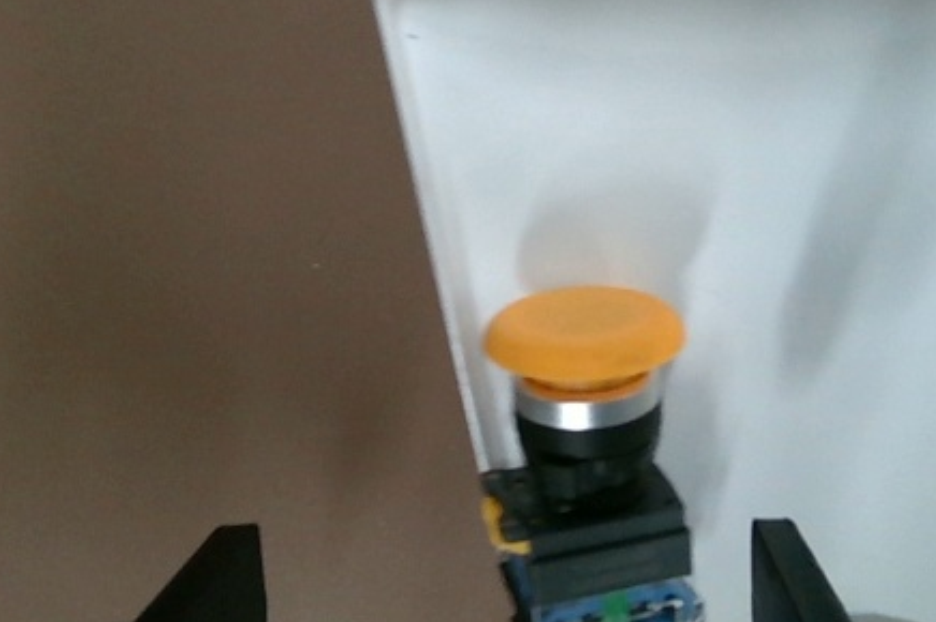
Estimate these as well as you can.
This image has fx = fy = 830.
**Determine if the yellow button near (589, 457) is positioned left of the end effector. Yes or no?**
no

